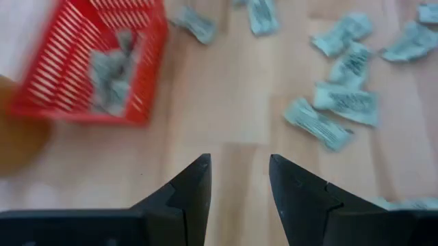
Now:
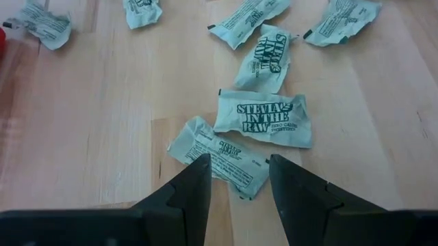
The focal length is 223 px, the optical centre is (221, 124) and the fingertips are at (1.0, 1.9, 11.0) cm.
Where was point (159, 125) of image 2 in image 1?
[274, 99]
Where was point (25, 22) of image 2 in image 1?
[185, 22]
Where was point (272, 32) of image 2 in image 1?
[357, 47]
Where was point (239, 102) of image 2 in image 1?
[331, 91]
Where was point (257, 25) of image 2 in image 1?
[346, 41]
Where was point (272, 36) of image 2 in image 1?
[357, 50]
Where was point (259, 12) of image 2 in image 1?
[349, 32]
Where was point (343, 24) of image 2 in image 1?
[411, 46]
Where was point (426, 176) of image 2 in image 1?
out of view
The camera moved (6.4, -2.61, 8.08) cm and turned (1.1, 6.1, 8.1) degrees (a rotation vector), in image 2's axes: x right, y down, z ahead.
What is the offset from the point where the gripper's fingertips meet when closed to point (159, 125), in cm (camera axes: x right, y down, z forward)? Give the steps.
Match in image 1: (274, 99)
Lens distortion: small
With the camera's turn undone = (274, 99) rotated by (-1.1, -6.1, -8.1) degrees = (246, 98)
Parallax in x = 246 - 159 = 87 px
Pixels from centre = 246 - 221 = 25 px
Depth = (focal length * move right - pixels from centre * move ahead) / parallax = (223 * 6.4 - 25 * 8.08) / 87 = (1427.2 - 202) / 87 = 1225.2 / 87 = 14.1 cm
Right of the camera = (x - centre x) * depth / focal length = (159 - 221) * 14.1 / 223 = -3.9 cm
Down from the camera = (y - centre y) * depth / focal length = (125 - 124) * 14.1 / 223 = 0.1 cm
Offset = (right, down, depth) - fingertips = (-3.9, 0.1, 14.1) - (1.0, 1.9, 11.0) = (-4.9, -1.8, 3.1) cm
Would the fingertips close on that exact spot? no
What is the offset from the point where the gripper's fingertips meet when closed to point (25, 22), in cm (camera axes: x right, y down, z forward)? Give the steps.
Match in image 1: (185, 22)
Lens distortion: small
With the camera's turn undone = (185, 22) rotated by (-1.1, -6.1, -8.1) degrees = (146, 32)
Parallax in x = 146 - 25 = 121 px
Pixels from centre = 146 - 221 = -75 px
Depth = (focal length * move right - pixels from centre * move ahead) / parallax = (223 * 6.4 - (-75) * 8.08) / 121 = (1427.2 - (-606)) / 121 = 2033.2 / 121 = 16.8 cm
Right of the camera: about -14.9 cm
Down from the camera: about -7.9 cm
Offset = (right, down, depth) - fingertips = (-14.9, -7.9, 16.8) - (1.0, 1.9, 11.0) = (-15.9, -9.8, 5.8) cm
Would the fingertips close on that exact spot? no
